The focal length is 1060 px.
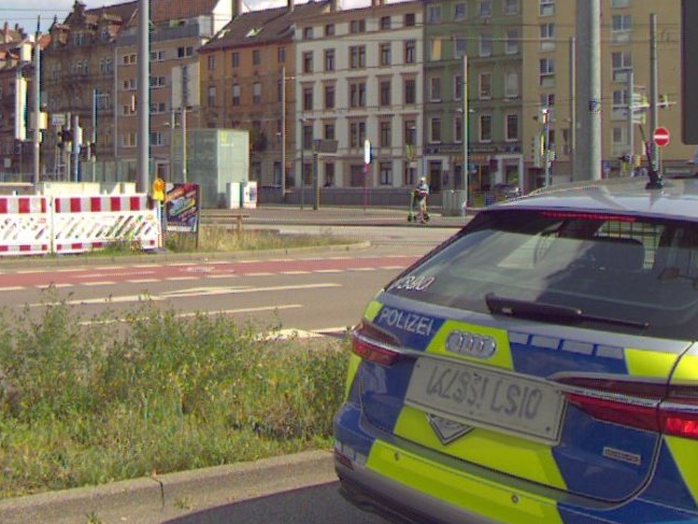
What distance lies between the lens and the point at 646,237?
11.8 ft

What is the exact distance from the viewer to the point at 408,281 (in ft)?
12.7

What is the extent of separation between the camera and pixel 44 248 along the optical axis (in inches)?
680

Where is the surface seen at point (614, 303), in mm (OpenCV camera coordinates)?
(841, 121, 3711)

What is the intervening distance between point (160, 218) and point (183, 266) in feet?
12.3

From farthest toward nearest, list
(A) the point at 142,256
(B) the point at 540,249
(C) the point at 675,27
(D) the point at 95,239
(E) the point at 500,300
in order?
1. (D) the point at 95,239
2. (A) the point at 142,256
3. (C) the point at 675,27
4. (B) the point at 540,249
5. (E) the point at 500,300

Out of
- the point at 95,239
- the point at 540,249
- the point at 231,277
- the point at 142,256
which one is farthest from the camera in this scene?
the point at 95,239

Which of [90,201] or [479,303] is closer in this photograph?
[479,303]

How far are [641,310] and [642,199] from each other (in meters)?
0.35

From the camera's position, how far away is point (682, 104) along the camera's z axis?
34.4 feet

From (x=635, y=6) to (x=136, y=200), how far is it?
7045 cm

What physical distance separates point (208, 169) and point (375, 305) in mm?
53746

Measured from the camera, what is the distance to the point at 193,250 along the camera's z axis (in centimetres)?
1855

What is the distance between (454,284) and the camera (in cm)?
391

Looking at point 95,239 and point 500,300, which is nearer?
point 500,300

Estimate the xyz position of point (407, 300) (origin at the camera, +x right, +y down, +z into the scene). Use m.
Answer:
(0.19, 0.13, 3.86)

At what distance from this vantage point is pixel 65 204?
1795 centimetres

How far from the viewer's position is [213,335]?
7108mm

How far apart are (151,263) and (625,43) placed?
72.3 m

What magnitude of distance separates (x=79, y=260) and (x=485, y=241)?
41.7 feet

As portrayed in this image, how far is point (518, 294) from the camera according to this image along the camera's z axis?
11.8ft

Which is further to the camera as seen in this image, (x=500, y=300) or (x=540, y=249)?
(x=540, y=249)

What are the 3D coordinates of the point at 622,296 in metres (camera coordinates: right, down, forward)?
(0.85, 0.10, 3.65)
